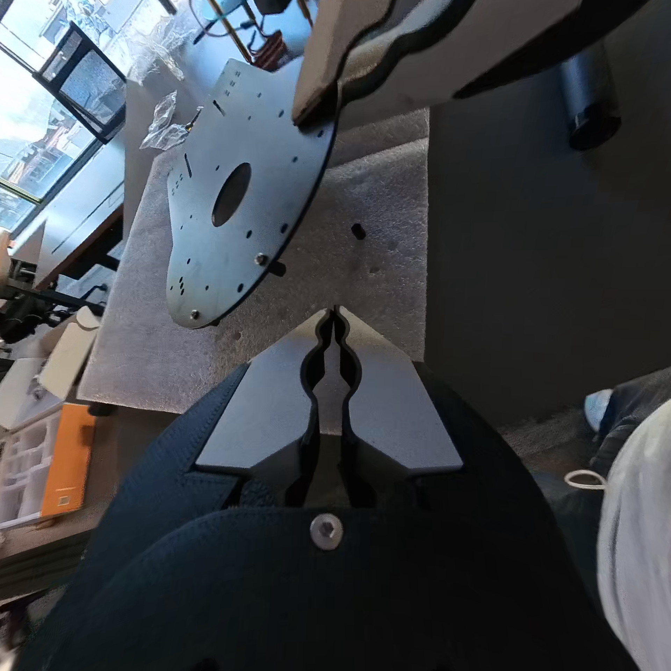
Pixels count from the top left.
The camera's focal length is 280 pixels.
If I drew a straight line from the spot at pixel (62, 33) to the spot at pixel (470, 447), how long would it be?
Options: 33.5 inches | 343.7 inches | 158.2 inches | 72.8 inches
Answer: 158.2 inches
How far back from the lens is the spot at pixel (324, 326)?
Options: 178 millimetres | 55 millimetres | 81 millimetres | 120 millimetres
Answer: 120 millimetres
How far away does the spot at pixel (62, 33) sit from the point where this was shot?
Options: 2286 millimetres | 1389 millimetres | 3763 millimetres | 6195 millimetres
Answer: 2286 millimetres
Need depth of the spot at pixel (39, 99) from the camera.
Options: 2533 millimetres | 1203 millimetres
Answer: 2533 millimetres
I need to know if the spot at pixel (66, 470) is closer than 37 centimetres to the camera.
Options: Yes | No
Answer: No
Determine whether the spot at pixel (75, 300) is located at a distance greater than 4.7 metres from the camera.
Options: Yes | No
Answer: No
